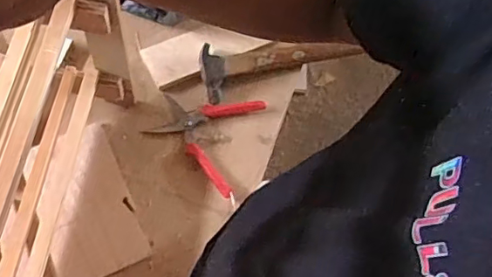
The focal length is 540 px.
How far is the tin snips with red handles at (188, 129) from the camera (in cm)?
80.0
